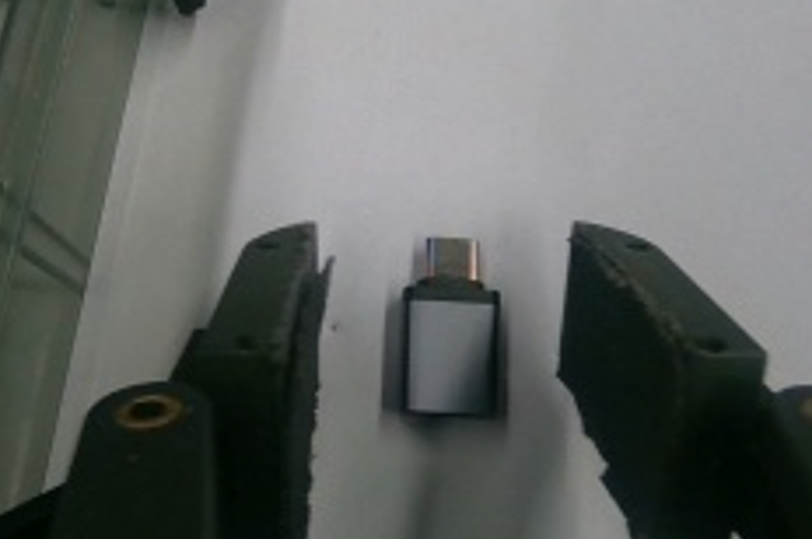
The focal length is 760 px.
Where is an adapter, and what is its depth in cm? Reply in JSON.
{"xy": [453, 309], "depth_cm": 11.1}
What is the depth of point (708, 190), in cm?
12.6
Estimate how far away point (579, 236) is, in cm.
9.3
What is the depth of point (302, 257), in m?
0.088
